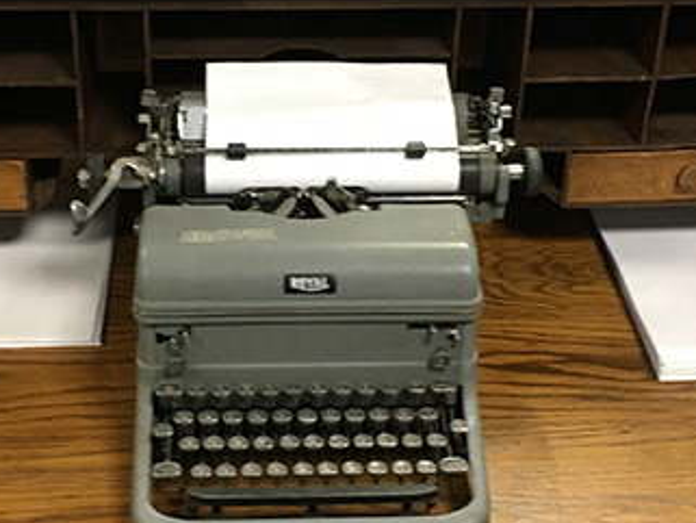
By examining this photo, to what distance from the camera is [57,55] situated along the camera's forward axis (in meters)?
1.43

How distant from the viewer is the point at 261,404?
4.08 feet

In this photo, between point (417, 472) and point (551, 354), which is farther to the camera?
point (551, 354)

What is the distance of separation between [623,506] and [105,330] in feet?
1.91

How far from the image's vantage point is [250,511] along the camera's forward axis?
3.88ft

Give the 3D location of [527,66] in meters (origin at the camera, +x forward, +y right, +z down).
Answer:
(1.43, 0.19, -0.21)

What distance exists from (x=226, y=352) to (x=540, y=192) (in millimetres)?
478

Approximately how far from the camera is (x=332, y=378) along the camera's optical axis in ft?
4.08

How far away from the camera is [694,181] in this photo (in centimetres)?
149

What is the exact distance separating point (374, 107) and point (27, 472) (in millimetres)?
482

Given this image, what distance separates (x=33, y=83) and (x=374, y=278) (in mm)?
448

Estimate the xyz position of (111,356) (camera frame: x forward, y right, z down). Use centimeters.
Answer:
(140, -25, 10)

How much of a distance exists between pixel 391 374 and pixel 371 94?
0.27 m

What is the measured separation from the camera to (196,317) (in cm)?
119

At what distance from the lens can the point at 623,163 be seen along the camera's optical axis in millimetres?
1473

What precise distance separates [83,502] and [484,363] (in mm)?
460

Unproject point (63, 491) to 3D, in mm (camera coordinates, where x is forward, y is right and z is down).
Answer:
(1230, -266, 216)

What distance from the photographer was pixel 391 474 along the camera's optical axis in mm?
1223

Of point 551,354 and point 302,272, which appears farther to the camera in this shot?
point 551,354

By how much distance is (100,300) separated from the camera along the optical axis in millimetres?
1470
